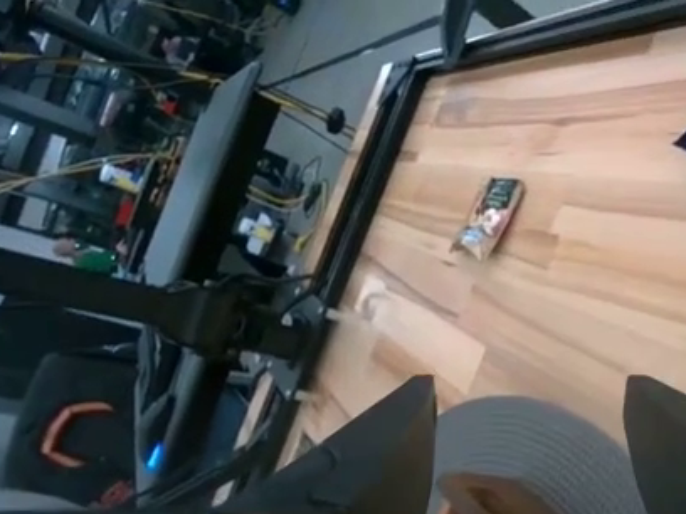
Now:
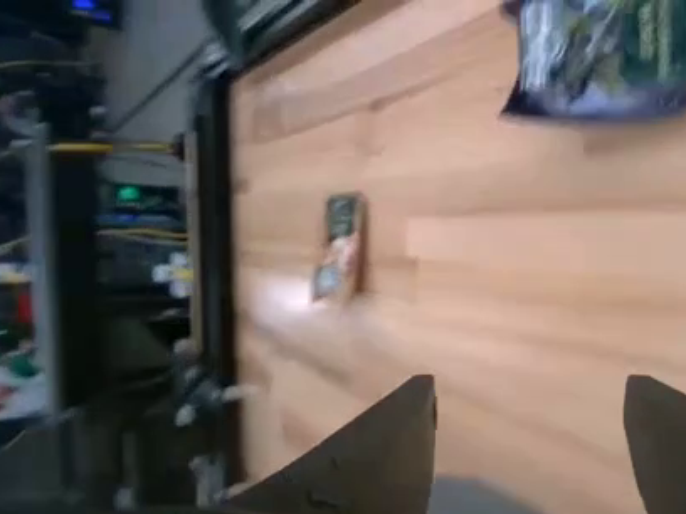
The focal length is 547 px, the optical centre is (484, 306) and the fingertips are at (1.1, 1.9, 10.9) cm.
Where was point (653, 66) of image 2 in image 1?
out of view
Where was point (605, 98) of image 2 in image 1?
out of view
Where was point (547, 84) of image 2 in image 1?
out of view
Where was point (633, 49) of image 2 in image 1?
out of view
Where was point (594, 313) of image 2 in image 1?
out of view
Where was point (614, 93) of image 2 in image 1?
out of view
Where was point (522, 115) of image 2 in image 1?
[685, 149]
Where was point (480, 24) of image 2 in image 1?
[672, 86]
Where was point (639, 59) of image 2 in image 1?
out of view
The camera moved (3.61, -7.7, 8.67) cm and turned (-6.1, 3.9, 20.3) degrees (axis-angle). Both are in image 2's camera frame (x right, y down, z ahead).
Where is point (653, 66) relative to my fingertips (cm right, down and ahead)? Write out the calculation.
In image 1: out of view, so can't triangulate
Depth by eye ≈ 18.0 cm
Right of the camera = (x - centre x) * depth / focal length = (653 - 484) * 18.0 / 547 = 5.6 cm
Down from the camera = (y - centre y) * depth / focal length = (66 - 306) * 18.0 / 547 = -7.9 cm
From the fingertips = (right, down, depth) - fingertips = (5.6, -7.9, 18.0) - (1.1, 1.9, 10.9) = (4.5, -9.8, 7.1) cm
Is that point where the fingertips would close? no
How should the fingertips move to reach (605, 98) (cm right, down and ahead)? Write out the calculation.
In image 1: out of view, so can't triangulate
Depth by eye ≈ 18.8 cm
Right of the camera = (x - centre x) * depth / focal length = (605 - 484) * 18.8 / 547 = 4.2 cm
Down from the camera = (y - centre y) * depth / focal length = (98 - 306) * 18.8 / 547 = -7.1 cm
From the fingertips = (right, down, depth) - fingertips = (4.2, -7.1, 18.8) - (1.1, 1.9, 10.9) = (3.1, -9.0, 7.9) cm
Is that point where the fingertips would close? no
